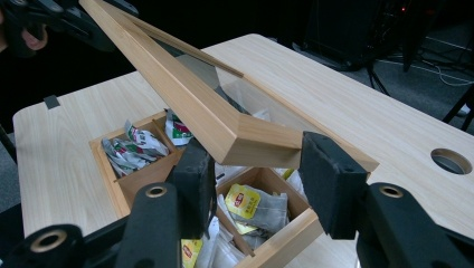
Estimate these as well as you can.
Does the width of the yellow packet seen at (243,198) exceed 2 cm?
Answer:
Yes
